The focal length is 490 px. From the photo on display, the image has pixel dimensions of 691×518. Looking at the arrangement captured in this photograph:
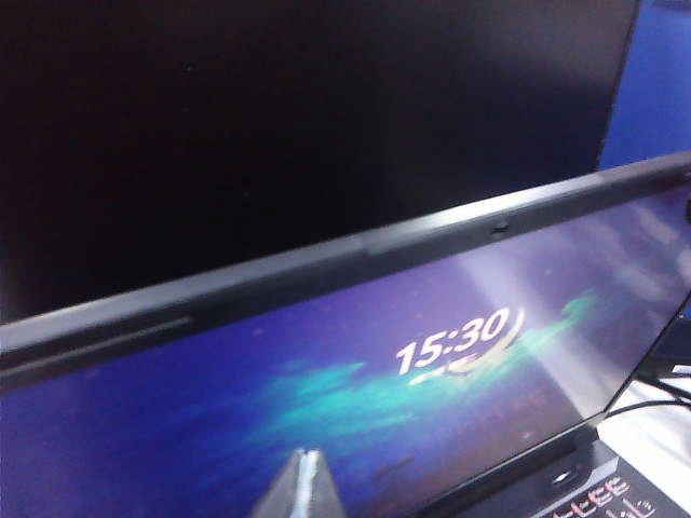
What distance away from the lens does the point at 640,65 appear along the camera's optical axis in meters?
0.597

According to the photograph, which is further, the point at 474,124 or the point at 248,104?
the point at 474,124

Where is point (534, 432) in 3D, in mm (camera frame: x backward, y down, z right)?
(-297, 104, 109)

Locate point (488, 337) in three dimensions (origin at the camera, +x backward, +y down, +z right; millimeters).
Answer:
(-190, 30, 52)

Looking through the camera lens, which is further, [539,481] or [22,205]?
[539,481]

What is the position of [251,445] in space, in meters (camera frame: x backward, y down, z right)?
(-0.163, 0.061, -0.034)

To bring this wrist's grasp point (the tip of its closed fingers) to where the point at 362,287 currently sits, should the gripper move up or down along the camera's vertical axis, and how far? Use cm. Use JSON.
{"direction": "up", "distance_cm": 3.0}

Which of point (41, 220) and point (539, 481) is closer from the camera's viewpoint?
point (41, 220)

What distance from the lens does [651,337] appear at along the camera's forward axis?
0.919ft

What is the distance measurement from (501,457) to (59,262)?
0.274 meters

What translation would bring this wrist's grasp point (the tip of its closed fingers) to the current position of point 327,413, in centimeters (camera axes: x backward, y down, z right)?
(-7.6, 1.6, 0.0)

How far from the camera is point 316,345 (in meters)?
0.143

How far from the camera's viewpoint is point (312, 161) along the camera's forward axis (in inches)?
12.10

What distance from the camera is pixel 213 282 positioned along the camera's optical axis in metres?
0.115

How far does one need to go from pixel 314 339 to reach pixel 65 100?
0.589ft

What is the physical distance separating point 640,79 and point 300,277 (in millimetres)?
642

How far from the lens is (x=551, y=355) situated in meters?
0.232

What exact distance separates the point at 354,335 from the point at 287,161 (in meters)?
0.176

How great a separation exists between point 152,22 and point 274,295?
17.9cm

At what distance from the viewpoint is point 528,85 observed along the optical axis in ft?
1.200

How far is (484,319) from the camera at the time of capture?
18.0 cm

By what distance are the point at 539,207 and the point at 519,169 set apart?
27.0cm

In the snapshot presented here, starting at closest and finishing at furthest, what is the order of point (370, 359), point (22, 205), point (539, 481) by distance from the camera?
point (370, 359) < point (22, 205) < point (539, 481)

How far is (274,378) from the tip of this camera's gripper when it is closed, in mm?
52

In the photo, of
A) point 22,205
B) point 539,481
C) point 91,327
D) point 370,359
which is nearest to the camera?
point 91,327

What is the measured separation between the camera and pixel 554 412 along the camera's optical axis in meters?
0.290

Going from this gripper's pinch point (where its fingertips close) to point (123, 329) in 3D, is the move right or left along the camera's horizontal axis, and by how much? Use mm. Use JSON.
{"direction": "left", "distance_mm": 42}
